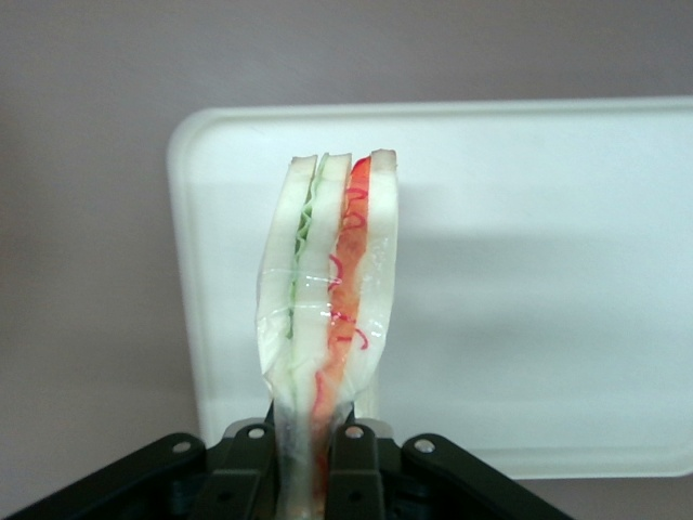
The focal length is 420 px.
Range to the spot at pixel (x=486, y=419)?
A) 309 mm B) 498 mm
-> A
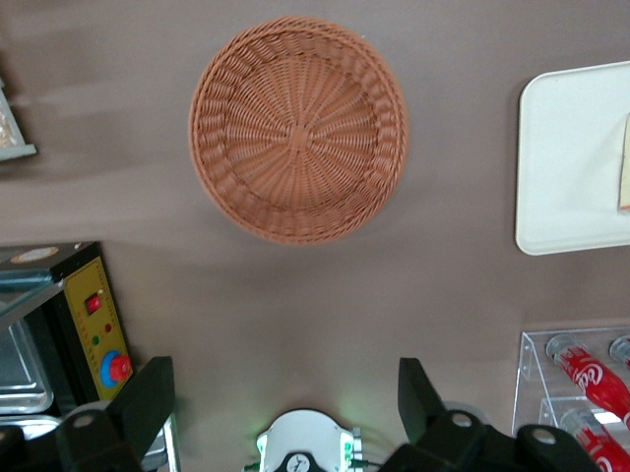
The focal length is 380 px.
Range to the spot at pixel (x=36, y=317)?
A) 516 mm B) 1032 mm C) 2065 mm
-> A
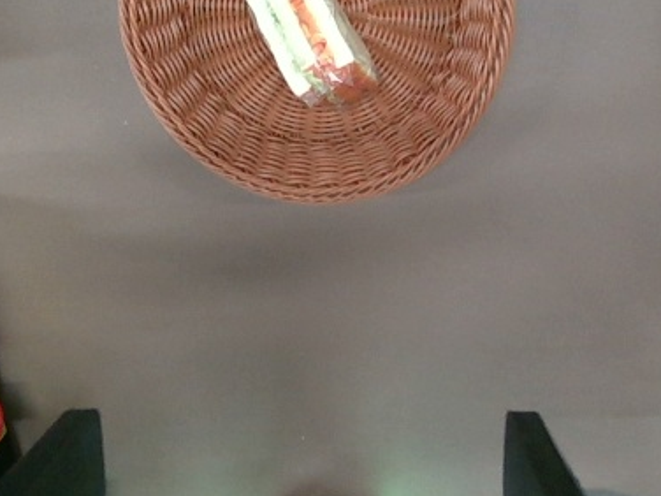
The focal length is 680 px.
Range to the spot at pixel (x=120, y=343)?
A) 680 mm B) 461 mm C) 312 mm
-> A
